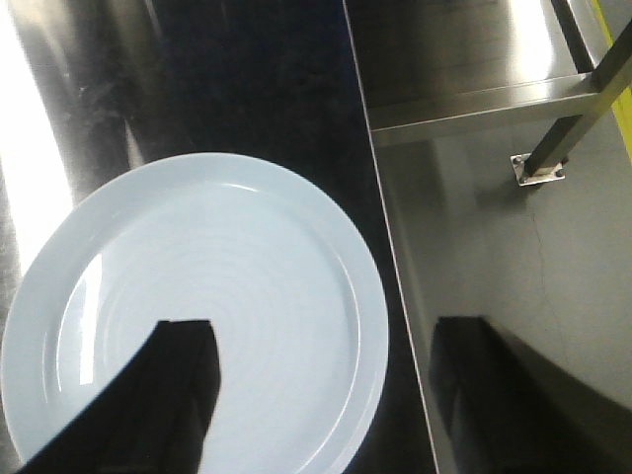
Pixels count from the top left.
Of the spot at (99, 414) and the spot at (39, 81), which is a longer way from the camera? Depth comparison of the spot at (99, 414) and the spot at (39, 81): the farther is the spot at (39, 81).
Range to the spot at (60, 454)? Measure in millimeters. The spot at (60, 454) lies at roughly 73 millimeters from the camera.
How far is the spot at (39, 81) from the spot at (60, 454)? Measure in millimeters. From the spot at (39, 81) to the spot at (60, 454) it is 315 millimeters.
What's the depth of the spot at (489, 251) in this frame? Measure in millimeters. The camera is separated from the spot at (489, 251) by 1070 millimeters.
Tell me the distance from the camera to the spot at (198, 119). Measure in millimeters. The distance between the lens and the spot at (198, 119) is 299 millimeters.
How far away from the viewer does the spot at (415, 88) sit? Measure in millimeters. The picture puts the spot at (415, 88) at a depth of 801 millimeters.
